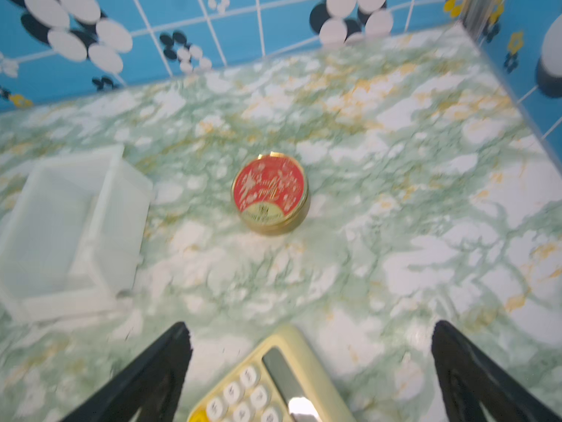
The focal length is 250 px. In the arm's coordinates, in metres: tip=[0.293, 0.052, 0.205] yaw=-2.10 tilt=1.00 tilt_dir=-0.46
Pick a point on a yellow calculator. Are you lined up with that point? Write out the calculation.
Yellow calculator: pixel (278, 387)
Going straight down, the gripper lands at: (324, 344)
Offset right in the image ≈ -0.042 m
Offset up in the image ≈ -0.031 m
Image right, in the arm's axes = (cos(yaw), sin(yaw)) = (cos(-2.10), sin(-2.10)) = (-0.505, -0.863)
Image up, in the arm's axes = (-sin(yaw), cos(yaw)) = (0.863, -0.505)
Move = offset right * image right + offset up * image up = -0.042 * (-0.505, -0.863) + (-0.031) * (0.863, -0.505) = (-0.006, 0.052) m
New position = tip + move = (0.293, 0.052) + (-0.006, 0.052) = (0.287, 0.104) m
Distance to move = sqrt((-0.006)^2 + 0.052^2) = 0.052 m
Lined up (within 0.02 m)? 0.052 >= 0.02, so no
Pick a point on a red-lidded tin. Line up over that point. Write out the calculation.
Red-lidded tin: pixel (271, 193)
Going straight down, the gripper lands at: (324, 344)
Offset right in the image ≈ -0.055 m
Offset up in the image ≈ 0.152 m
Image right, in the arm's axes = (cos(yaw), sin(yaw)) = (cos(-2.10), sin(-2.10)) = (-0.505, -0.863)
Image up, in the arm's axes = (-sin(yaw), cos(yaw)) = (0.863, -0.505)
Move = offset right * image right + offset up * image up = -0.055 * (-0.505, -0.863) + 0.152 * (0.863, -0.505) = (0.159, -0.029) m
New position = tip + move = (0.293, 0.052) + (0.159, -0.029) = (0.452, 0.023) m
Distance to move = sqrt(0.159^2 + (-0.029)^2) = 0.162 m
Lined up before the move (within 0.02 m)? 0.162 >= 0.02, so no
